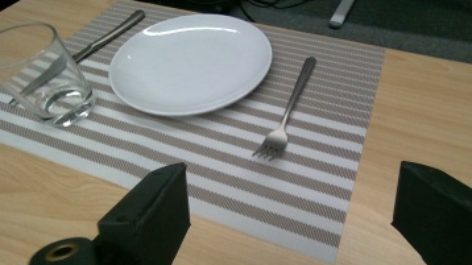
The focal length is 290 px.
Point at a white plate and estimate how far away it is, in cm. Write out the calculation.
Pixel: (189, 66)
Edges: (111, 65), (269, 65)
Apparent span = 269 - 111 = 158 px
Actual span ~ 19.8 cm
Depth = focal length * actual span / apparent span = 290 * 19.8 / 158 = 36.3 cm
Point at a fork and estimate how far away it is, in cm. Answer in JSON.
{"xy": [270, 150], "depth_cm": 29.2}
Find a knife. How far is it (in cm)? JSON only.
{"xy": [58, 63], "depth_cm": 28.0}
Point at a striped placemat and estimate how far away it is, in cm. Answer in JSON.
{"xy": [280, 198], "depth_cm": 26.2}
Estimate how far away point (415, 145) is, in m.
0.292
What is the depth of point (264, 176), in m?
0.277
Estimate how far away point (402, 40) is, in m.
1.498
